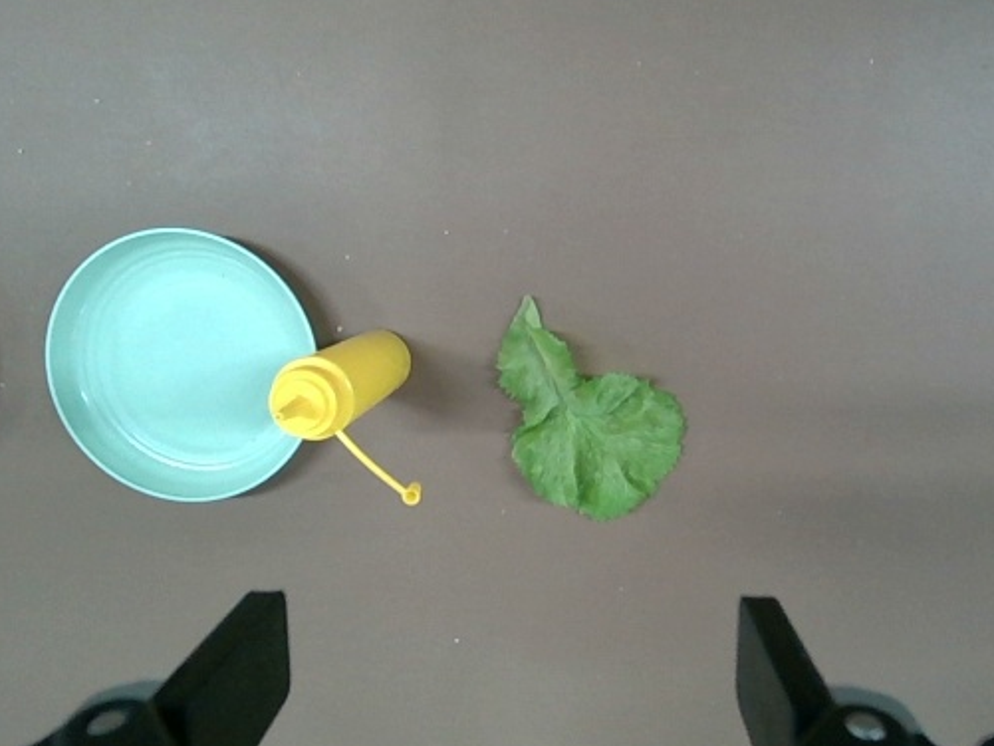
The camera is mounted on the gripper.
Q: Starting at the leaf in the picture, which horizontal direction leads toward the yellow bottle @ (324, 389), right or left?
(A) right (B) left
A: (B) left
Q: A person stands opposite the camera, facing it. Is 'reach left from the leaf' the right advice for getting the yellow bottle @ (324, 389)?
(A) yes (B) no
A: (B) no
